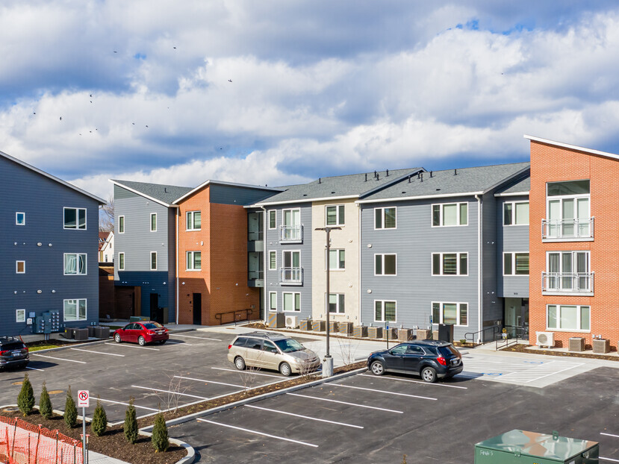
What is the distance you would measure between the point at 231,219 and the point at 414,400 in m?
31.2

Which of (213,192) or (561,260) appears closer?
(561,260)

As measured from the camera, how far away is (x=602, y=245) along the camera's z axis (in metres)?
36.0

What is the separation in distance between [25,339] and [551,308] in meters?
33.5

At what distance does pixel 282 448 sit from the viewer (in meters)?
18.4

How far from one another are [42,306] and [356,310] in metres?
22.0

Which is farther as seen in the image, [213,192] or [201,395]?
[213,192]

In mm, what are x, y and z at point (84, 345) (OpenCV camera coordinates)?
(-15019, 7537, 40893)

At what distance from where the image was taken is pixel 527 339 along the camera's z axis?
135 feet

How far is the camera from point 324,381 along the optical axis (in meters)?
27.6

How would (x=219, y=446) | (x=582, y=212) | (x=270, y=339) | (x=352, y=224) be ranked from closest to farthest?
(x=219, y=446), (x=270, y=339), (x=582, y=212), (x=352, y=224)

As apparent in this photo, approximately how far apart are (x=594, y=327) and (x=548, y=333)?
2536 millimetres

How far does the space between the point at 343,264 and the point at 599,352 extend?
1854cm

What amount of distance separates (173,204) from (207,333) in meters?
12.6

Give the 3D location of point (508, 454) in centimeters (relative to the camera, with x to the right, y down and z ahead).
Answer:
(383, 430, 1196)

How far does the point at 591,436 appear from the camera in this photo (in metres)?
19.3

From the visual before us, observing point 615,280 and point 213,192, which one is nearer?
point 615,280

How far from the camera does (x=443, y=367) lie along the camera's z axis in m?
27.2

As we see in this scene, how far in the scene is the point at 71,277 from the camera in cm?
4404

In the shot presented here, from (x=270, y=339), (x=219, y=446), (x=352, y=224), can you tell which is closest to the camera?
(x=219, y=446)

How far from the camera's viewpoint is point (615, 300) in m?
35.4

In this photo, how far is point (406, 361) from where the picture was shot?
92.5ft

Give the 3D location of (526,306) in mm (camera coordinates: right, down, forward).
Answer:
(14569, 5026, 42153)
